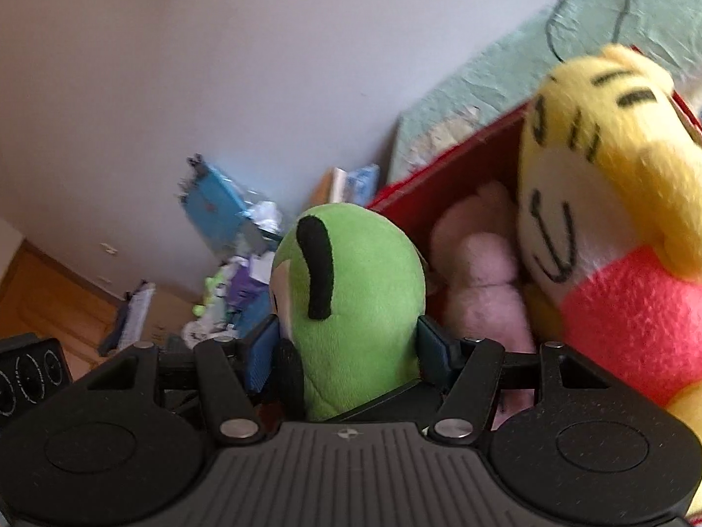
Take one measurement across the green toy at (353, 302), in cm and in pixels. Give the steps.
Physical size: about 6.0 cm
Edges: (280, 325), (424, 281)
Apparent size = sqrt((424 - 280)^2 + (325 - 281)^2) = 151 px
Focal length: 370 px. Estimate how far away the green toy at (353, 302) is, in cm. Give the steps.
Distance from the camera = focal length * physical size / apparent size = 370 * 6.0 / 151 = 14.7 cm
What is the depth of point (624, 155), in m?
0.085
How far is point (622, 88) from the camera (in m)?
0.090
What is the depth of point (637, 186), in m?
0.081
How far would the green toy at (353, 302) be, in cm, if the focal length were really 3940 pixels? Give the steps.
Distance from the camera = focal length * physical size / apparent size = 3940 * 6.0 / 151 = 156.6 cm
